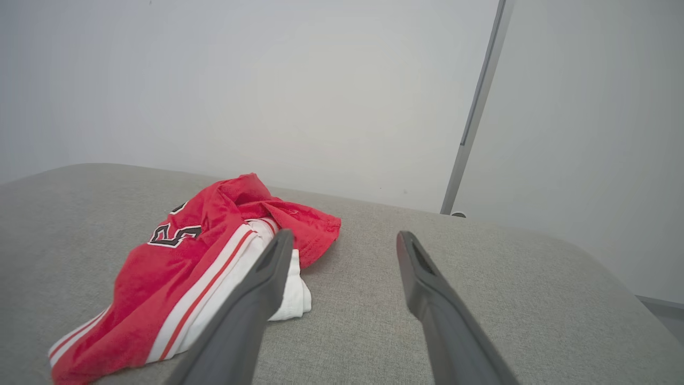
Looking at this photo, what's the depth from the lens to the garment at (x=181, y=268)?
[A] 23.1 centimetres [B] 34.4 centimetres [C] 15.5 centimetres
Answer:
A
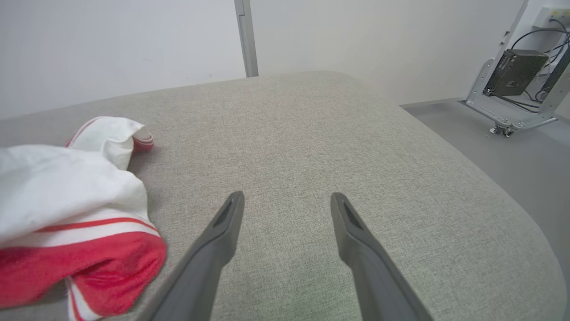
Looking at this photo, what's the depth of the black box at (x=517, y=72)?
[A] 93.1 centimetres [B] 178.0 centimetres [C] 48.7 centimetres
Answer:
A
